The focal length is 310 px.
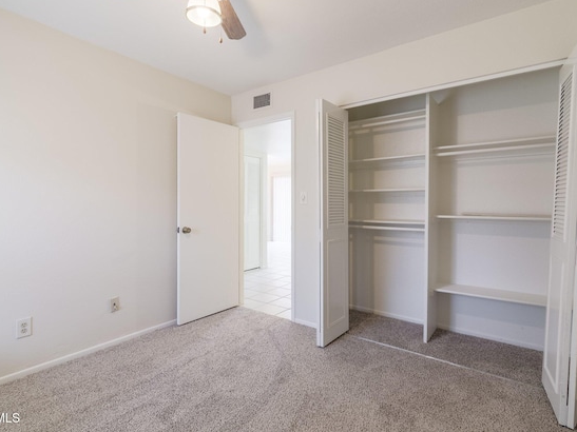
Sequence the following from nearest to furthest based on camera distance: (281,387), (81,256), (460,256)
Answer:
(281,387), (81,256), (460,256)

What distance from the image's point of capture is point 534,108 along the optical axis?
8.22 feet

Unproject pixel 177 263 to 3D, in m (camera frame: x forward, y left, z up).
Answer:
(3.06, 1.10, -0.47)

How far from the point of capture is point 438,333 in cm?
289

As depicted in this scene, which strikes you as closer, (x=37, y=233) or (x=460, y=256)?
(x=37, y=233)

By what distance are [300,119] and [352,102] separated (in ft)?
1.88

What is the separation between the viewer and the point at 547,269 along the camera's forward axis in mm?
2514

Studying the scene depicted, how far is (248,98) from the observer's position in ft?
11.8

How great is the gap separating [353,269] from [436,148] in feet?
5.05

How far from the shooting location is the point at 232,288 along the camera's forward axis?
363 centimetres

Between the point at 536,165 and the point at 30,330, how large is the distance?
13.2ft

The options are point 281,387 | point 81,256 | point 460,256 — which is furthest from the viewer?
point 460,256

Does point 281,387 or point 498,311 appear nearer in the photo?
point 281,387

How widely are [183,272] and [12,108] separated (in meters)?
1.84

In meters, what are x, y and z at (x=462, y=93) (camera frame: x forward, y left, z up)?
(2.76, -1.52, 1.08)

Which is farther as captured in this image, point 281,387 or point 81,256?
point 81,256

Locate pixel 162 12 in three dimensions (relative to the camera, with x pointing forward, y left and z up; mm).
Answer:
(2086, 853, 1385)

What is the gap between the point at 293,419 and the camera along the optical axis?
1.74m

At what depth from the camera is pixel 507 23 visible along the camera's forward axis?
7.20ft

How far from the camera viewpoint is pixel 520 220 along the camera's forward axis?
2.51 m

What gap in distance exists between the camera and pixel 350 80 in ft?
9.47

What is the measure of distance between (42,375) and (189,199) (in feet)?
5.79

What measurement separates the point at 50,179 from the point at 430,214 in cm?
300
